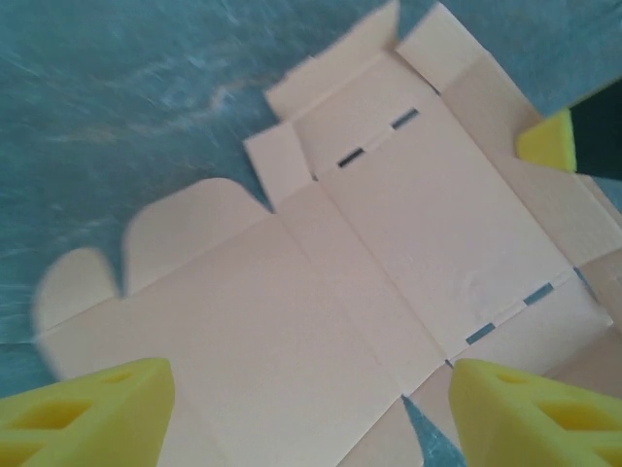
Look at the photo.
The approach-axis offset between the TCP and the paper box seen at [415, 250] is 15.3 cm.
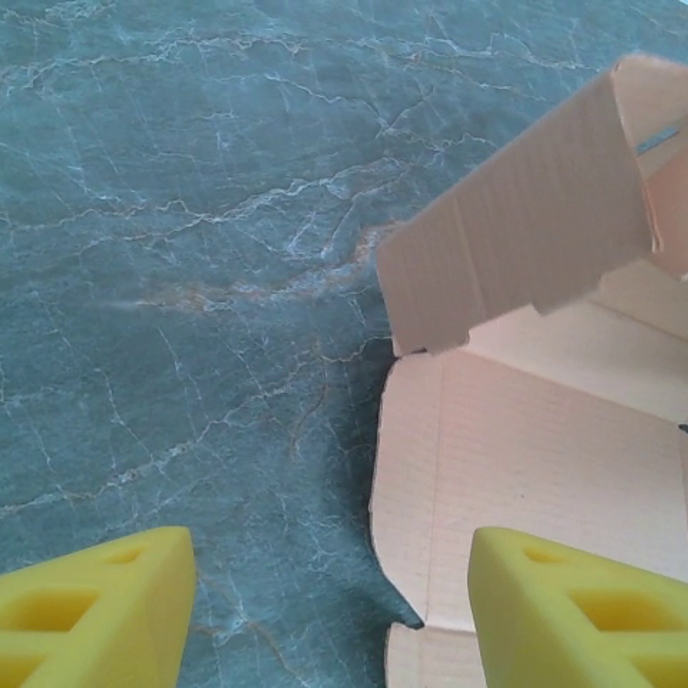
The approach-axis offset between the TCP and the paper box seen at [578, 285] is 5.5 cm.
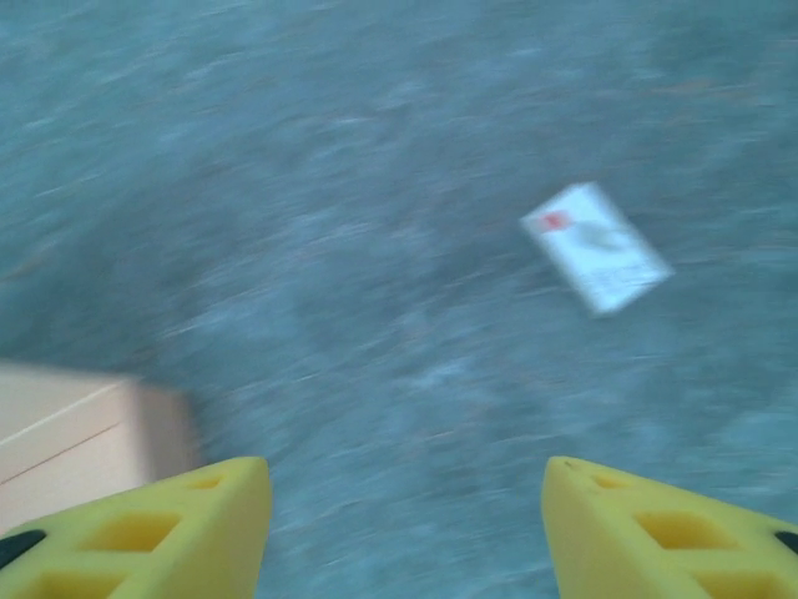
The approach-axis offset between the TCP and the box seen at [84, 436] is 13.1 cm.
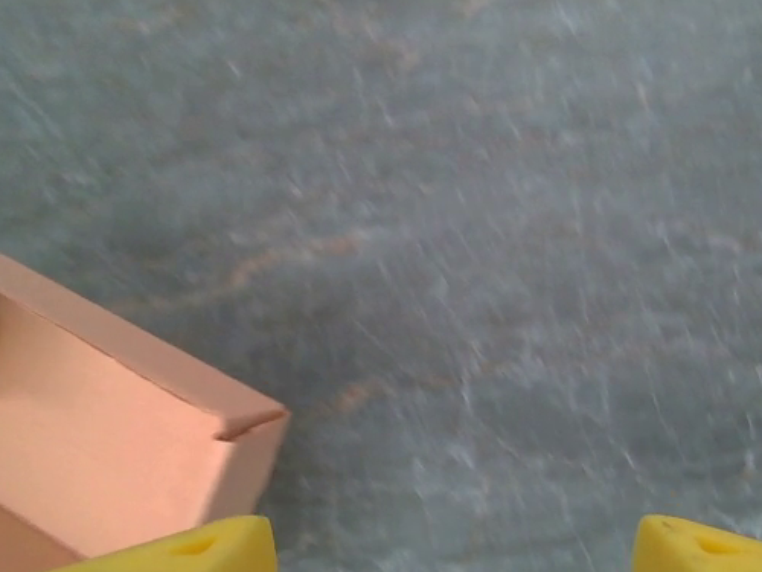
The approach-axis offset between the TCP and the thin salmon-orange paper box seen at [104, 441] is 12.3 cm.
